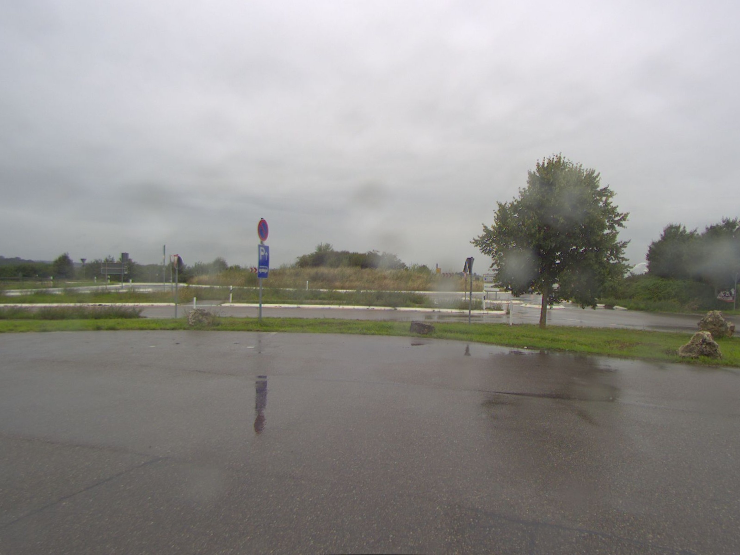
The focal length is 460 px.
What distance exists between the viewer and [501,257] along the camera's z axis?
16415 mm

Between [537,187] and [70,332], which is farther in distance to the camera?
[537,187]

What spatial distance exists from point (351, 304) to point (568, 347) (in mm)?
20234

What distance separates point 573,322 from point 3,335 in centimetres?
1931

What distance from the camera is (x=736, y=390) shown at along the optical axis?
6.28 meters

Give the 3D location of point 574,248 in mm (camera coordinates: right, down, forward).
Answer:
(7159, -981, 15837)

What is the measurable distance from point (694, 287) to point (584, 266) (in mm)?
28405

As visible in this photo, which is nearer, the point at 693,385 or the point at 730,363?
the point at 693,385

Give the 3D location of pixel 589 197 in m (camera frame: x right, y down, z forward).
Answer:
(7.70, -2.69, 15.88)

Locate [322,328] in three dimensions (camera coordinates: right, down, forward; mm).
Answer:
(-1202, 1257, 11630)

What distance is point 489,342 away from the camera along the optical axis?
1081cm

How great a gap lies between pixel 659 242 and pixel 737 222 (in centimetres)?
639

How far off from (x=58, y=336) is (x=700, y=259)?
1489 inches

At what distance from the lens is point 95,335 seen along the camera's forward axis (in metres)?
9.70

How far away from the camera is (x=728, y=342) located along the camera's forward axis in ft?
41.5

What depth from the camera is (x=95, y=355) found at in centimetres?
756

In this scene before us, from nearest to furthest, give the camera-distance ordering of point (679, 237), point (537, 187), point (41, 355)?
point (41, 355) → point (537, 187) → point (679, 237)

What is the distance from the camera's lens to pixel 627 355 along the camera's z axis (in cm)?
948

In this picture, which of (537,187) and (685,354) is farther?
(537,187)

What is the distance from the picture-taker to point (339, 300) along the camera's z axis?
3051 cm

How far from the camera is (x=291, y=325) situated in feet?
38.9

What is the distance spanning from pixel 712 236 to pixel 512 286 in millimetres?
26415

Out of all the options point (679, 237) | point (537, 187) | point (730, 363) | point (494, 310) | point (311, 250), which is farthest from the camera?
point (311, 250)
